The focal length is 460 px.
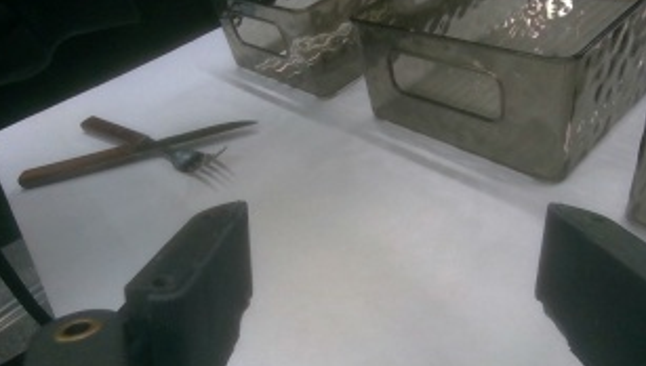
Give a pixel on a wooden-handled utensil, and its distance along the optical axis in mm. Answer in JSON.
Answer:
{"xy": [87, 160], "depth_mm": 388}

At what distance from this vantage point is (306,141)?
0.35m

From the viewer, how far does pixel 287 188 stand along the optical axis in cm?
30.7

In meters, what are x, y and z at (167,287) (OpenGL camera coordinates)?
(-0.023, -0.015, -0.068)

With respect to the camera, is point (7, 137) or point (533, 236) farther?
point (7, 137)

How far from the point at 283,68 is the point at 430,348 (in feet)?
0.93

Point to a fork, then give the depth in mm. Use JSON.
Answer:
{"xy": [200, 160], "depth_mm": 360}

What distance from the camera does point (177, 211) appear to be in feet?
1.05

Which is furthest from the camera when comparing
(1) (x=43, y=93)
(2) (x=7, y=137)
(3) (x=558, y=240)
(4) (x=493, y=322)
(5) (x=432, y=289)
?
(1) (x=43, y=93)

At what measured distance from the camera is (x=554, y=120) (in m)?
0.22

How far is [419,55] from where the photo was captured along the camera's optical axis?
0.878 feet

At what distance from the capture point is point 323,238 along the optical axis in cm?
26.2

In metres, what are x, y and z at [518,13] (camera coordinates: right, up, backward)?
(0.181, 0.156, -0.416)

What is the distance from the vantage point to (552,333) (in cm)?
18.5

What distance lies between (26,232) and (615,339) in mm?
380

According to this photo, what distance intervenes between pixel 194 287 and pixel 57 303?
0.836 feet

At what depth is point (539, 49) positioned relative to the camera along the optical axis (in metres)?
0.36

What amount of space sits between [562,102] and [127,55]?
120.3 centimetres

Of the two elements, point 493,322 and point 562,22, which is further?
point 562,22
